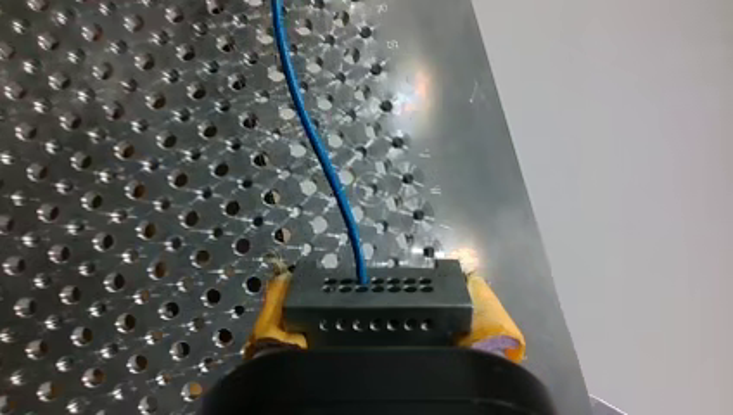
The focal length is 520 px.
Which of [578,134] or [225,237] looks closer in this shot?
[225,237]

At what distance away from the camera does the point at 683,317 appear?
0.990 feet

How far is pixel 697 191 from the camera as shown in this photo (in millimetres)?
303

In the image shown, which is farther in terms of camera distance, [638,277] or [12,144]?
[638,277]

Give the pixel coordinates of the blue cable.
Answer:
(325, 163)

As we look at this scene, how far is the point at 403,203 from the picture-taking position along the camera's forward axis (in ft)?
0.886

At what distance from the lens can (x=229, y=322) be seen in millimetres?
253

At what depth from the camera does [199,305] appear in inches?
9.90

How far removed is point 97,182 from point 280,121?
3.60 inches

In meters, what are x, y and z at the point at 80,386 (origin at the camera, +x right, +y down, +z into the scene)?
(-0.133, 0.076, 0.241)

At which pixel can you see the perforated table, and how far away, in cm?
[130,173], 25.1 cm

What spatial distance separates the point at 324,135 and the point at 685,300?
8.94 inches

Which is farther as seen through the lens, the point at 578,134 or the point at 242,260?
the point at 578,134

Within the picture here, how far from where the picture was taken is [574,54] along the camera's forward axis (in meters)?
0.294

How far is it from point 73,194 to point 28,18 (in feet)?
0.289

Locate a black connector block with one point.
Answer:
(377, 305)

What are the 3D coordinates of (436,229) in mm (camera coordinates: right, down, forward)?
(35, 4, 272)

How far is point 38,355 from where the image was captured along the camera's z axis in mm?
240

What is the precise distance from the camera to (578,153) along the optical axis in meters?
0.293

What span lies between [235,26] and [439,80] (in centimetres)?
10.8
